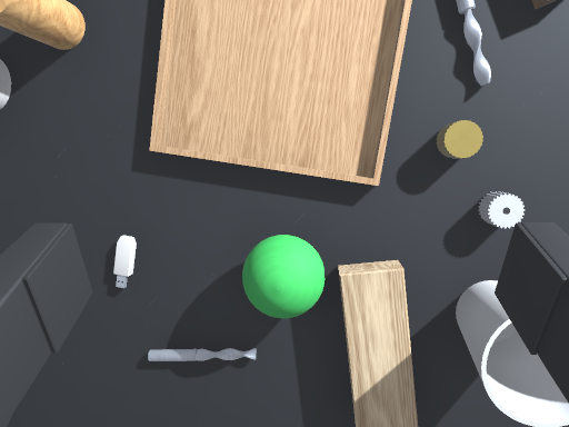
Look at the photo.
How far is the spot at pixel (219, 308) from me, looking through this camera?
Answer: Depth: 400 millimetres.
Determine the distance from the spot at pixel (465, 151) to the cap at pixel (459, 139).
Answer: About 10 millimetres, straight-line.
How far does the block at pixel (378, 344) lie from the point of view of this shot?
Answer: 356 millimetres or so.
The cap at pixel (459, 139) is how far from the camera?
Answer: Close to 336 millimetres.
